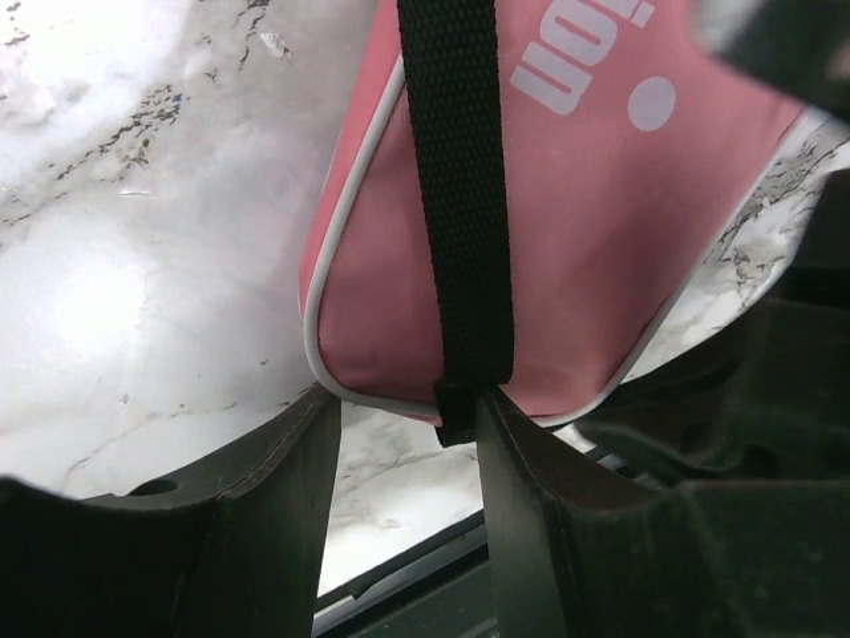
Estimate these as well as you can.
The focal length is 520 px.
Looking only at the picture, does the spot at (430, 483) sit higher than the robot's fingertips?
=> No.
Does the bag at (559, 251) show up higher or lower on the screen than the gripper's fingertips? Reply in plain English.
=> In the 2D image, the bag at (559, 251) appears higher than the gripper's fingertips.
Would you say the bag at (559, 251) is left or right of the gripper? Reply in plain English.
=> Hmm, right.
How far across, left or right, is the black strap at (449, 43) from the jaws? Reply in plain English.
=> 10 millimetres to the right or so.
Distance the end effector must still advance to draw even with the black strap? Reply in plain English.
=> Close to 22 millimetres.
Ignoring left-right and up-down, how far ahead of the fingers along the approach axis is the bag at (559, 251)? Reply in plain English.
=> About 10 millimetres.
